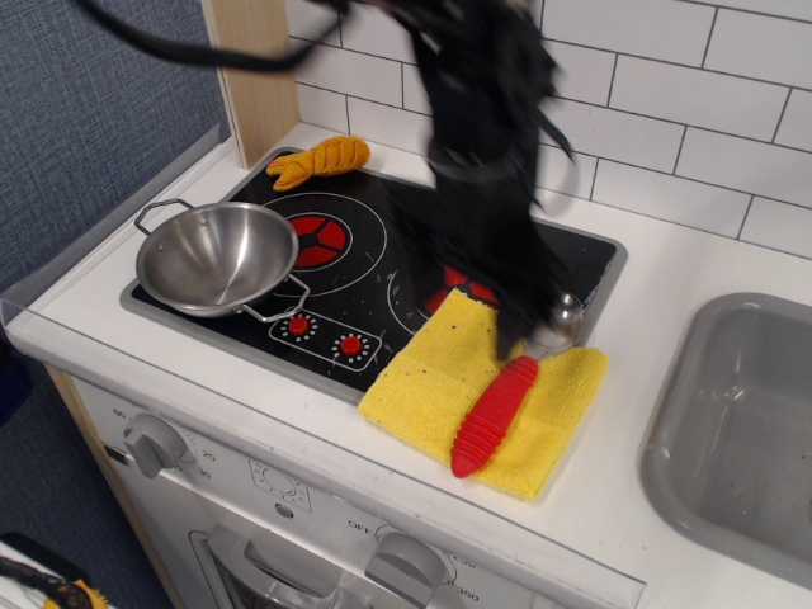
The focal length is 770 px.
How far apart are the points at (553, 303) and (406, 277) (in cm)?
8.2
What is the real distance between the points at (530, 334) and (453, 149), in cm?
11.5
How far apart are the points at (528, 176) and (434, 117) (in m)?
0.060
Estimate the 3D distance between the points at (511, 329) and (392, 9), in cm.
16.5
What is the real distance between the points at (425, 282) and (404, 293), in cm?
1.3
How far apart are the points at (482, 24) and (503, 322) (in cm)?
14.8
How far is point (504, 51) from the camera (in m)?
0.276
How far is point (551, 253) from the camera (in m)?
0.344
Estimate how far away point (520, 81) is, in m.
0.293
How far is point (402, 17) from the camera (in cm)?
25.8
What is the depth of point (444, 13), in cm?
24.3
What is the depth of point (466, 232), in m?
0.346
